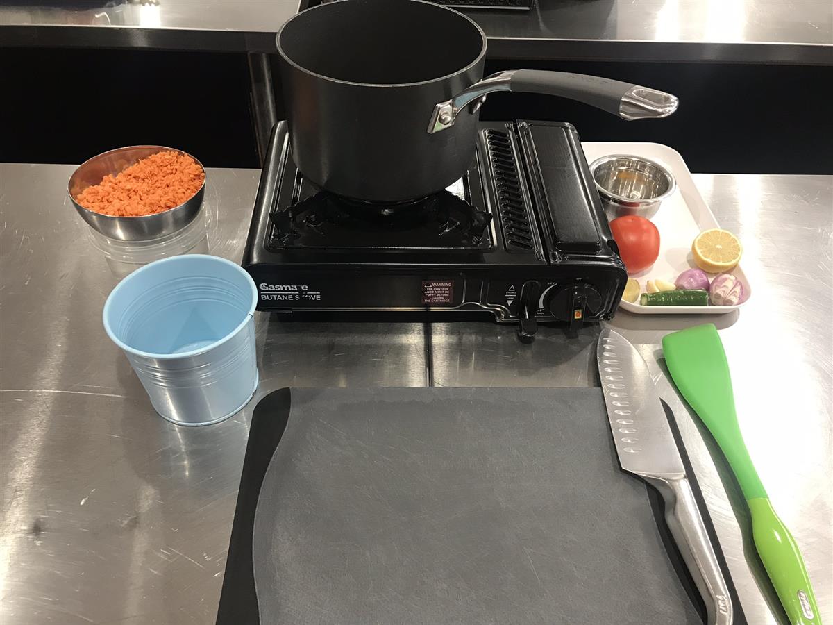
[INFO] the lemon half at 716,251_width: 54 mm
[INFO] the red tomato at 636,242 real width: 59 mm
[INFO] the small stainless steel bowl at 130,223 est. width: 133 mm
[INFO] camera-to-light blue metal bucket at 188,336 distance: 834 mm
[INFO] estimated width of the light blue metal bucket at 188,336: 119 mm
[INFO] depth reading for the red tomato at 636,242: 901 mm
